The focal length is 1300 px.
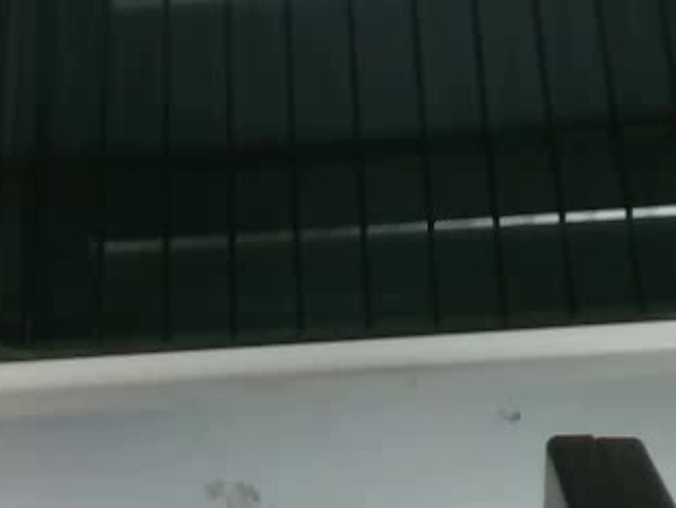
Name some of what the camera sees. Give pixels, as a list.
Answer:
- dark wire rack [469,171]

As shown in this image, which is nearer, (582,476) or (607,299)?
(582,476)

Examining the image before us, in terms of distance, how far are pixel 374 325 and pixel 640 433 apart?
4.04 inches

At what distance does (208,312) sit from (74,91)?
4.19 inches

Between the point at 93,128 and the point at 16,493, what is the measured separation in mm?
141

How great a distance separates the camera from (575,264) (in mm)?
478

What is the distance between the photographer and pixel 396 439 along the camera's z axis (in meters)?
0.470

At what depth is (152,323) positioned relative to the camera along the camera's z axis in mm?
480

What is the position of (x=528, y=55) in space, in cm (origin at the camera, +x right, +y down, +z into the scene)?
(7.5, -7.8, 51.4)

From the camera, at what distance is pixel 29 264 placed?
1.599ft

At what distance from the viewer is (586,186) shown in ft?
1.607

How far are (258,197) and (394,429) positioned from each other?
10.2cm

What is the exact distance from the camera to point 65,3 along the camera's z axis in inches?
21.00

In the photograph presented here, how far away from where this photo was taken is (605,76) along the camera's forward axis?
19.98 inches

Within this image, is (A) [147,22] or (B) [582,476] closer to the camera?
(B) [582,476]

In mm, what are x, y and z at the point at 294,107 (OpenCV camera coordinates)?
(-17, -58, 512)

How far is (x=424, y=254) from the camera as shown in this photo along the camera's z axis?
0.484 metres
